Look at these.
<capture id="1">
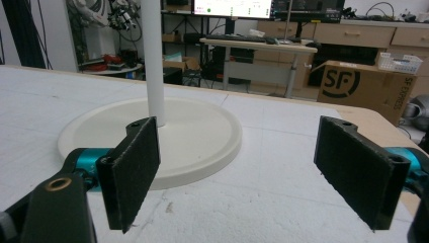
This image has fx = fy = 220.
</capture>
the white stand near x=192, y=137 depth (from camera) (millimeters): 243
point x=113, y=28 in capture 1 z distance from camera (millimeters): 2695
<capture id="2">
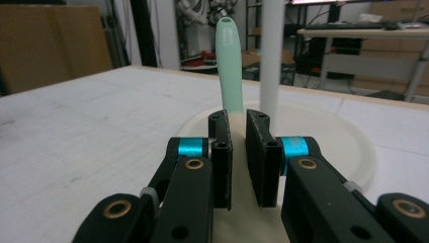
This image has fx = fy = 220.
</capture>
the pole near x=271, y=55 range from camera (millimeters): 206
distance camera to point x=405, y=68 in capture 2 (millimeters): 1458
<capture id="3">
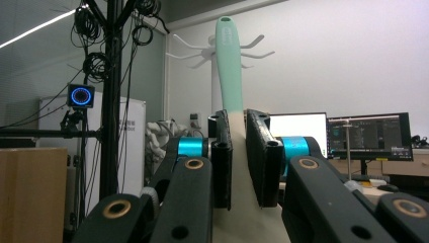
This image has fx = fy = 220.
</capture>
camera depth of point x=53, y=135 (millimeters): 1172
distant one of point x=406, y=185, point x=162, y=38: point x=162, y=38
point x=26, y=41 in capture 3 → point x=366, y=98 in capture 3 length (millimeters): 3869
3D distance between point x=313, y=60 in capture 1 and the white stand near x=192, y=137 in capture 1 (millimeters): 2482
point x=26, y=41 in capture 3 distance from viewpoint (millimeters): 2428
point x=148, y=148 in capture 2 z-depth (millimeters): 256
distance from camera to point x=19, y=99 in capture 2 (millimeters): 447
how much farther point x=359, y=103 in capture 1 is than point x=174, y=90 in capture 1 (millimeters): 1048
